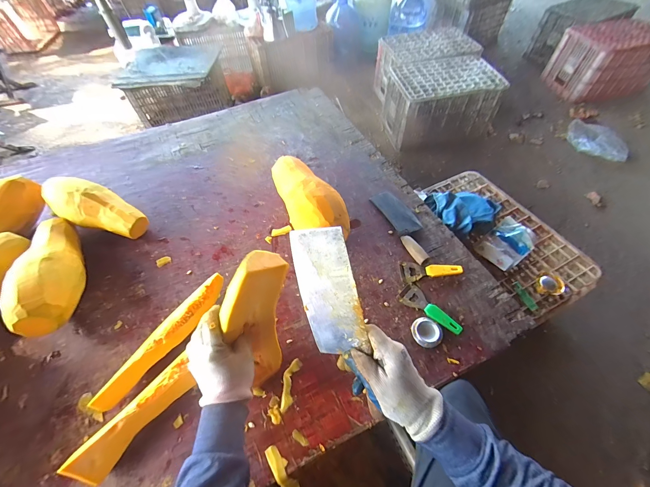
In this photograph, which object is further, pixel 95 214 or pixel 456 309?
pixel 95 214

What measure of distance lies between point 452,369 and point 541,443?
18.08 inches

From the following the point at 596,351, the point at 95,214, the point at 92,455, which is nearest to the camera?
the point at 92,455

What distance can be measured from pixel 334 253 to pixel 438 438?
241mm

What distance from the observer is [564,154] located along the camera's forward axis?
44.24 inches

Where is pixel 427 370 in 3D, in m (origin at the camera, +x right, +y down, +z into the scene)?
(0.206, 0.254, 0.566)

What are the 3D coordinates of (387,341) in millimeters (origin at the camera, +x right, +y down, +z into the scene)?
(79, 125, 360)

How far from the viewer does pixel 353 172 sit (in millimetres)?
869

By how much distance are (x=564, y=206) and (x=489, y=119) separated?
0.473m

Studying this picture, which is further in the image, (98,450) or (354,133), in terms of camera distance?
(354,133)

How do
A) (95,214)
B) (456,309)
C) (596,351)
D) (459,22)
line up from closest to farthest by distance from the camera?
1. (456,309)
2. (95,214)
3. (596,351)
4. (459,22)

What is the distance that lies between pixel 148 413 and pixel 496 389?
2.886 ft

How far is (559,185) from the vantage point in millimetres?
1087

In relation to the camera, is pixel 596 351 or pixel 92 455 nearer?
pixel 92 455

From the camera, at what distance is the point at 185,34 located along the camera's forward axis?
1.461m

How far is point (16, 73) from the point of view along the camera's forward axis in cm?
158.7

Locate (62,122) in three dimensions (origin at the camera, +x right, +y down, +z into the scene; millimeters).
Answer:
(-1424, -656, 1541)

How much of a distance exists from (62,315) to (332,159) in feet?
2.517

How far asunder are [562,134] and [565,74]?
0.286 metres

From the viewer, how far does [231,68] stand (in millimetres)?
1623

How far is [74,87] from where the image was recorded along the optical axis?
161.1 centimetres

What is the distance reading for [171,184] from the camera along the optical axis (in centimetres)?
87.5

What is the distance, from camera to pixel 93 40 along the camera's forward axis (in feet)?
6.144
